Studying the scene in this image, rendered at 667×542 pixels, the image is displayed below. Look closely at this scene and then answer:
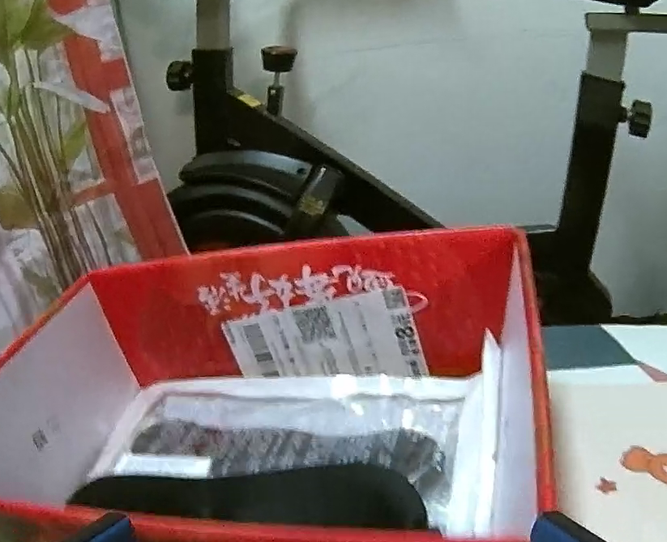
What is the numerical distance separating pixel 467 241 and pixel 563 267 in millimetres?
577

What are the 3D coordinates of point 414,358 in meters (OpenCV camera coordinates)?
(0.052, 0.055, 0.380)

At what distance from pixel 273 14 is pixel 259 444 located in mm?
991

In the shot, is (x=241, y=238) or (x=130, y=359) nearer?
(x=130, y=359)

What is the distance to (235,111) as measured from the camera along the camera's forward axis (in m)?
0.924

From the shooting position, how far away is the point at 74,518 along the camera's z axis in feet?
0.612

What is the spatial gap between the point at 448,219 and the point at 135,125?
622 millimetres

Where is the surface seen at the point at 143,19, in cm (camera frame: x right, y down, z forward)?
(-38.5, -53.3, 114.0)

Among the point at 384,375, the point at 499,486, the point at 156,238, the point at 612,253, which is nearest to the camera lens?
the point at 499,486

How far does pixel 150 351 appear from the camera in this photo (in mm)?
432

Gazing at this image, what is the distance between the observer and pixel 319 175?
3.047 ft

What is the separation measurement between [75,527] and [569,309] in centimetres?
82.8

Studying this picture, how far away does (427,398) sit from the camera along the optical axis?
35.4 centimetres

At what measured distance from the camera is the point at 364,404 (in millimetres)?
364

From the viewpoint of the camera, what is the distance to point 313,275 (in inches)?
14.82

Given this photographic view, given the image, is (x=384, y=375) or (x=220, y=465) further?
(x=384, y=375)

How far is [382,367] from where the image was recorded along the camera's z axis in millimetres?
388

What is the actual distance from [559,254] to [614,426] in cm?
54.4

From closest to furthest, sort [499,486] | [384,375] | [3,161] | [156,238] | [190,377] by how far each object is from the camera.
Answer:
[499,486] < [384,375] < [190,377] < [3,161] < [156,238]

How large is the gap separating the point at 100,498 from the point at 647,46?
1069 mm

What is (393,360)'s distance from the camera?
1.264 feet

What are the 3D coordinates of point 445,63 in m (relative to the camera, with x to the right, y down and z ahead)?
(0.201, -0.386, 1.055)

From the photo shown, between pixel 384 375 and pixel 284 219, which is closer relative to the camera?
pixel 384 375
